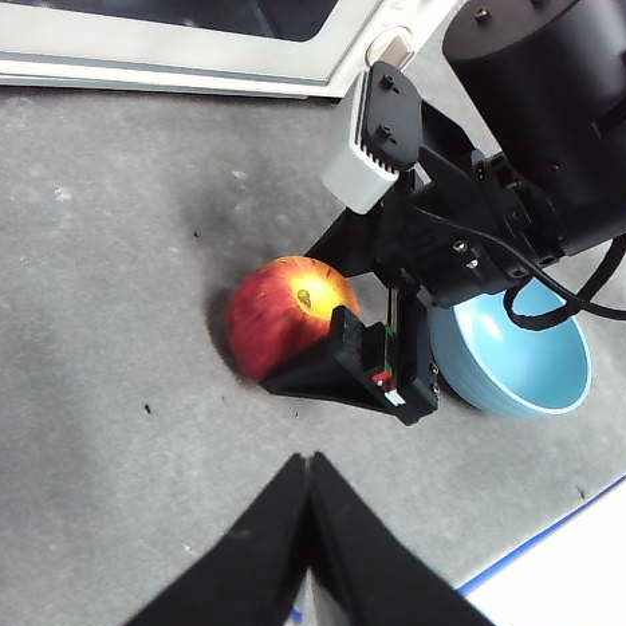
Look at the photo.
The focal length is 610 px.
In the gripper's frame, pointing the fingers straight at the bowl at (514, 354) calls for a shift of 15.5 centimeters right and 11.5 centimeters down.
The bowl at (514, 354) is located 37.6 centimeters from the end effector's fingertips.
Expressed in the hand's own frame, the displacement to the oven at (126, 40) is 10.8 centimeters left, 10.0 centimeters up and 29.1 centimeters forward.
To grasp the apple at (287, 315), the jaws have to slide left.
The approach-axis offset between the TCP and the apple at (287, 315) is 19.2 centimeters.
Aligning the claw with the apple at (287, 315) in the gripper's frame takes 1.2 centimeters left and 3.7 centimeters down.
